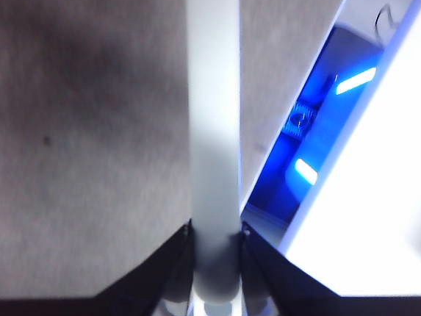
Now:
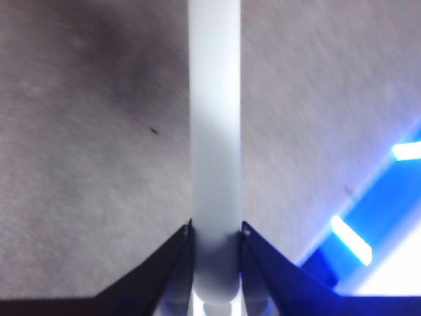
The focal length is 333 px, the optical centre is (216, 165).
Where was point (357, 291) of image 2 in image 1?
[296, 242]
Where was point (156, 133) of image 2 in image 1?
[49, 143]
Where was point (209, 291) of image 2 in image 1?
moved
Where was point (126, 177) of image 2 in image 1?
[33, 196]
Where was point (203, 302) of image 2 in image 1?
moved
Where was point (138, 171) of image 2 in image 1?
[43, 187]
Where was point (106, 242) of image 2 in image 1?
[36, 265]
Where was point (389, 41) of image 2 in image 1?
out of view
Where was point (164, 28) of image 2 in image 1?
[20, 32]
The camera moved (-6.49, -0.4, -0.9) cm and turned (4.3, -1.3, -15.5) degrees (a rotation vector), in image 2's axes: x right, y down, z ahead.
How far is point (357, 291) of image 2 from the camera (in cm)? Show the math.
In image 1: (296, 242)
Lens distortion: small
Corrected for the turn = (296, 242) rotated by (-4.3, 1.3, 15.5) degrees = (278, 289)
Shift in x = 278 - 357 = -79 px
Pixels from centre = 278 - 216 = 62 px
Depth = (focal length * move right - pixels from centre * move ahead) / shift = (333 * (-6.49) - 62 * (-0.9)) / (-79) = (-2161.17 - (-55.8)) / (-79) = -2105.37 / (-79) = 26.7 cm
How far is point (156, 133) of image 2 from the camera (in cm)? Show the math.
In image 1: (49, 143)
Lens distortion: small
Corrected for the turn = (49, 143) rotated by (-4.3, 1.3, 15.5) degrees = (68, 126)
Shift in x = 68 - 156 = -88 px
Pixels from centre = 68 - 216 = -148 px
Depth = (focal length * move right - pixels from centre * move ahead) / shift = (333 * (-6.49) - (-148) * (-0.9)) / (-88) = (-2161.17 - 133.2) / (-88) = -2294.37 / (-88) = 26.1 cm
